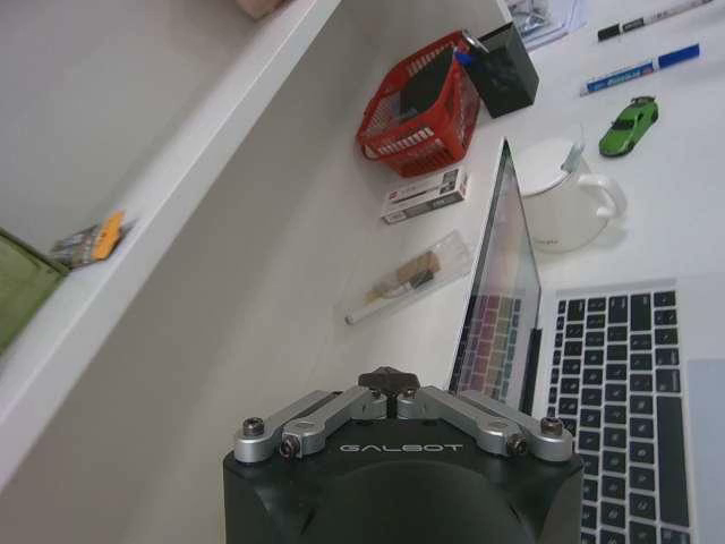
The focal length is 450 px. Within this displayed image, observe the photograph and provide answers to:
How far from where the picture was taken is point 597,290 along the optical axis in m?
0.435

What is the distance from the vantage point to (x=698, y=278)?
15.14 inches

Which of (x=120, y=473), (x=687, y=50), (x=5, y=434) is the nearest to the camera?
(x=5, y=434)

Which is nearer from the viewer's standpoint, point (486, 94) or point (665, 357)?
point (665, 357)

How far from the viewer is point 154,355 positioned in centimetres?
48.0

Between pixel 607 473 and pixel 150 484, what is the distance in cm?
43.1

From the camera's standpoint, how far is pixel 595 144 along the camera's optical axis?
1.868 feet

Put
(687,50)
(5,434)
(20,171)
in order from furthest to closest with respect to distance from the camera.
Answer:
(687,50) → (20,171) → (5,434)

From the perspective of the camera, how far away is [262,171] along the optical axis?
24.43 inches

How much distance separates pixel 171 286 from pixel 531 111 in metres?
0.589

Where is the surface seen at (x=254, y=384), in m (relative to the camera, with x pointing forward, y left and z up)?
(0.568, 0.140, -0.137)

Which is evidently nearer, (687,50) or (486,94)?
(687,50)

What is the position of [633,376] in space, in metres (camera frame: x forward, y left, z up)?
(0.365, -0.223, -0.082)

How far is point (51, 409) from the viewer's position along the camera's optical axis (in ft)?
0.682

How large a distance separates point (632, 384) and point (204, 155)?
1.214ft

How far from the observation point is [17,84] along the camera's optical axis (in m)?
0.416

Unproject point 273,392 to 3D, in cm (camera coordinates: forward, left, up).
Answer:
(58.7, 11.9, -15.2)

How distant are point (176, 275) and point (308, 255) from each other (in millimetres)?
207

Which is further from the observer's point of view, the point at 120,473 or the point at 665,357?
the point at 120,473

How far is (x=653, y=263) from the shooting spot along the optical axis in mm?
424

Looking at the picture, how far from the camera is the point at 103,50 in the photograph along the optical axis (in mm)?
478

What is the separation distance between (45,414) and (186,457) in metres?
0.319

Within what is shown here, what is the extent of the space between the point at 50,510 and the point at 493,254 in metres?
0.440
